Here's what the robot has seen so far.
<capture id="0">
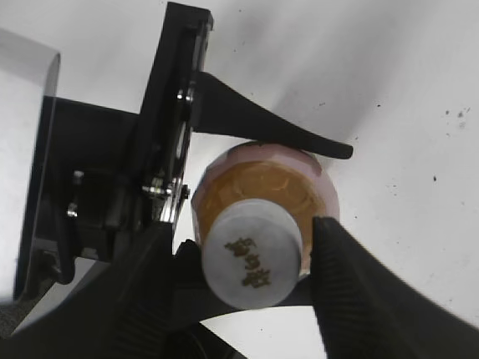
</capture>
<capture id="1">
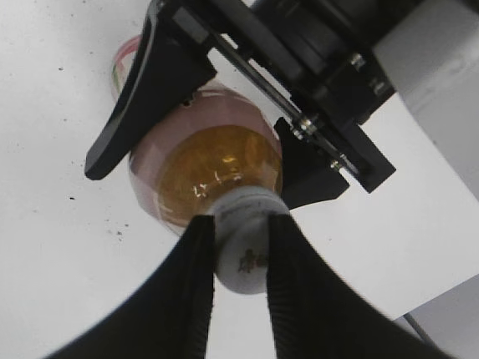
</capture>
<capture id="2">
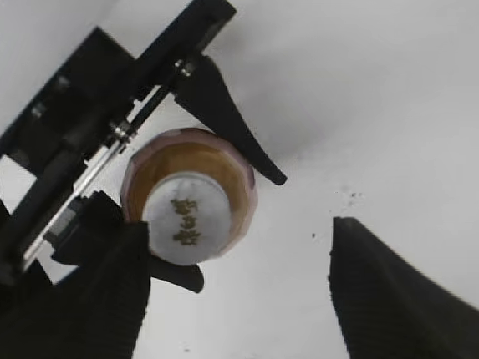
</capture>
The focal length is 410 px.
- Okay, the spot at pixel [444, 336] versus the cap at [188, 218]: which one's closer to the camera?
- the spot at pixel [444, 336]
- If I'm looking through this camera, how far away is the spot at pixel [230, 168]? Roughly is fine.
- 17 cm
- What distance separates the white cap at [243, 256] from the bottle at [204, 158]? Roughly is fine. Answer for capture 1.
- 4 cm
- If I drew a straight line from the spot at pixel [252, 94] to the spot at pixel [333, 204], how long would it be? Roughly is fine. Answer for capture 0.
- 18 cm
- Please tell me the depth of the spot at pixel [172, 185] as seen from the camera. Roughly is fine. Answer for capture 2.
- 13 cm
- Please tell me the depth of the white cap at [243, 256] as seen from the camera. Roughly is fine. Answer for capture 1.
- 11 cm
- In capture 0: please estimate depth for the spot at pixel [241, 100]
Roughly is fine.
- 16 cm
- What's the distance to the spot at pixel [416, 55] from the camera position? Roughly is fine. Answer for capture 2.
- 35 cm
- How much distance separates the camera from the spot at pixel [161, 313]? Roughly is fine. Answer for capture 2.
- 35 cm
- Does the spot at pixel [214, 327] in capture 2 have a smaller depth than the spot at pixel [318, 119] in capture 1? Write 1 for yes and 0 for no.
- 0
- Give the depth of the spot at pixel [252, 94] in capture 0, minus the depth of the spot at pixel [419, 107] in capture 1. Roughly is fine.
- 24 cm
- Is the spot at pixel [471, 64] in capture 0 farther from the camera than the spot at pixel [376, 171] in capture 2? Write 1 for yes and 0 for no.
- 0
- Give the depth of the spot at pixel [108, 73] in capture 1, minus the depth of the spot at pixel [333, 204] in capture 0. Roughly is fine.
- 13 cm
